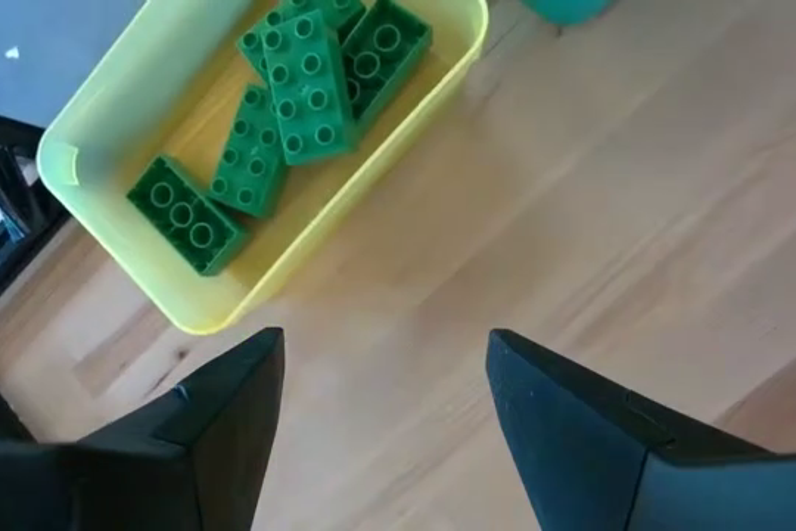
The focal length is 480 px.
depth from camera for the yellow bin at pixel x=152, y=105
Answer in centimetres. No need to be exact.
~25 centimetres.
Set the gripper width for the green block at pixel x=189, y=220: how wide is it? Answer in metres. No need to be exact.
~0.03 metres.
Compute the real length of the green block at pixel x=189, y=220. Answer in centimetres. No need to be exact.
~7 centimetres.
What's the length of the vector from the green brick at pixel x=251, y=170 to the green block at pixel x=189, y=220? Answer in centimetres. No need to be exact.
~5 centimetres.
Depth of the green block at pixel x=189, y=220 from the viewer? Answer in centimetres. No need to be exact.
~26 centimetres.
